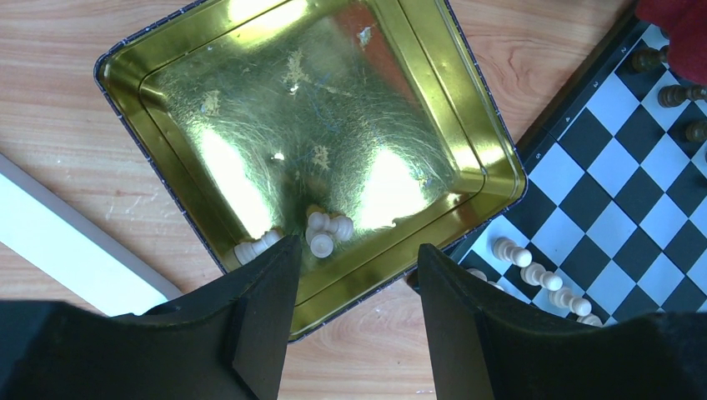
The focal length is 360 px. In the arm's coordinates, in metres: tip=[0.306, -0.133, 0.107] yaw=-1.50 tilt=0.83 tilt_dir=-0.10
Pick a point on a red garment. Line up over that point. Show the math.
Red garment: at (688, 20)
Going straight down, the gripper lands at: (337, 226)
Error right in the image: about 0.168 m
Error up in the image: about 0.112 m
Image right, in the arm's axes = (cos(yaw), sin(yaw)) = (cos(-1.50), sin(-1.50)) = (0.071, -0.997)
Image up, in the arm's axes = (-sin(yaw), cos(yaw)) = (0.997, 0.071)
Move = error right * image right + error up * image up = 0.168 * (0.071, -0.997) + 0.112 * (0.997, 0.071) = (0.124, -0.160) m
Target = tip + move = (0.306, -0.133) + (0.124, -0.160) = (0.430, -0.293) m
Length of the move = sqrt(0.124^2 + (-0.160)^2) = 0.202 m
Already lined up (within 0.02 m)? 0.202 >= 0.02, so no
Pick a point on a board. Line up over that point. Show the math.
Board: at (607, 221)
Going straight down, the gripper lands at: (337, 226)
Error right in the image: about 0.200 m
Error up in the image: about 0.002 m
Image right, in the arm's axes = (cos(yaw), sin(yaw)) = (cos(-1.50), sin(-1.50)) = (0.071, -0.997)
Image up, in the arm's axes = (-sin(yaw), cos(yaw)) = (0.997, 0.071)
Move = error right * image right + error up * image up = 0.200 * (0.071, -0.997) + 0.002 * (0.997, 0.071) = (0.016, -0.199) m
Target = tip + move = (0.306, -0.133) + (0.016, -0.199) = (0.322, -0.332) m
Length of the move = sqrt(0.016^2 + (-0.199)^2) = 0.200 m
Already lined up (within 0.02 m)? 0.200 >= 0.02, so no
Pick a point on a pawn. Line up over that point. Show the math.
Pawn: at (508, 252)
Going straight down, the gripper lands at: (337, 226)
Error right in the image: about 0.111 m
Error up in the image: about -0.016 m
Image right, in the arm's axes = (cos(yaw), sin(yaw)) = (cos(-1.50), sin(-1.50)) = (0.071, -0.997)
Image up, in the arm's axes = (-sin(yaw), cos(yaw)) = (0.997, 0.071)
Move = error right * image right + error up * image up = 0.111 * (0.071, -0.997) + (-0.016) * (0.997, 0.071) = (-0.008, -0.112) m
Target = tip + move = (0.306, -0.133) + (-0.008, -0.112) = (0.298, -0.245) m
Length of the move = sqrt((-0.008)^2 + (-0.112)^2) = 0.112 m
Already lined up (within 0.02 m)? 0.112 >= 0.02, so no
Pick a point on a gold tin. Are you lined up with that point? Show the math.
Gold tin: at (300, 106)
Going straight down, the gripper lands at: (337, 226)
Error right in the image: about -0.023 m
Error up in the image: about 0.074 m
Image right, in the arm's axes = (cos(yaw), sin(yaw)) = (cos(-1.50), sin(-1.50)) = (0.071, -0.997)
Image up, in the arm's axes = (-sin(yaw), cos(yaw)) = (0.997, 0.071)
Move = error right * image right + error up * image up = -0.023 * (0.071, -0.997) + 0.074 * (0.997, 0.071) = (0.072, 0.028) m
Target = tip + move = (0.306, -0.133) + (0.072, 0.028) = (0.378, -0.105) m
Length of the move = sqrt(0.072^2 + 0.028^2) = 0.077 m
Lined up (within 0.02 m)? 0.077 >= 0.02, so no
